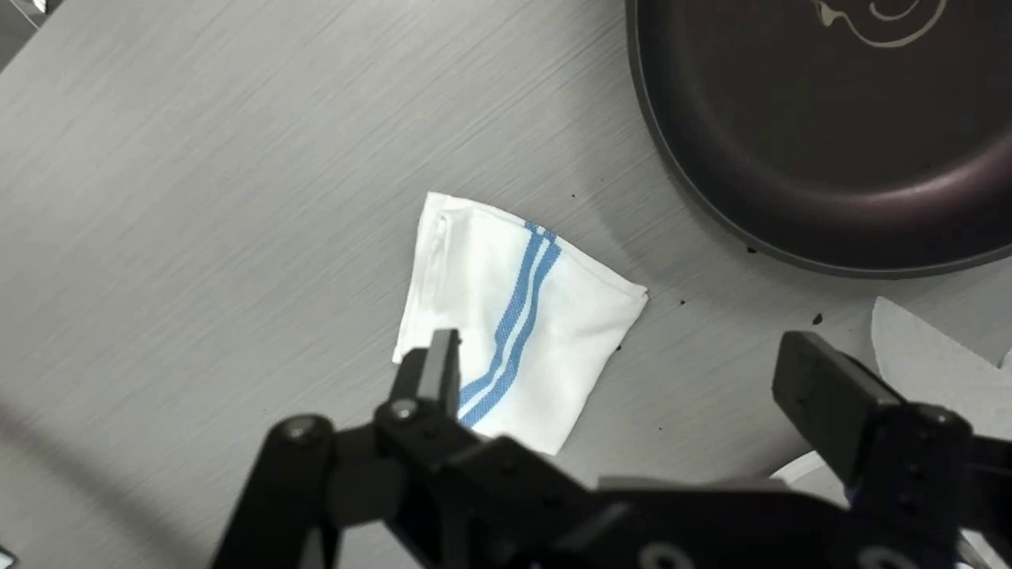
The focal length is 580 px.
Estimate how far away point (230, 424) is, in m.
0.48
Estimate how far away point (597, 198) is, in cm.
38.8
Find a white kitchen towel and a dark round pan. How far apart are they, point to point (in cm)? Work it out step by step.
White kitchen towel: pixel (542, 309), depth ≈ 39.4 cm
Dark round pan: pixel (827, 103), depth ≈ 35.5 cm
Offset in the image plane ≈ 21.4 cm
Depth offset = 39.4 − 35.5 = 3.9 cm
Straight-line distance = √(offset in the image plane² + depth offset²) = √(21.4² + 3.9²) = 21.8 cm
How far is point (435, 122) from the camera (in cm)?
37.4
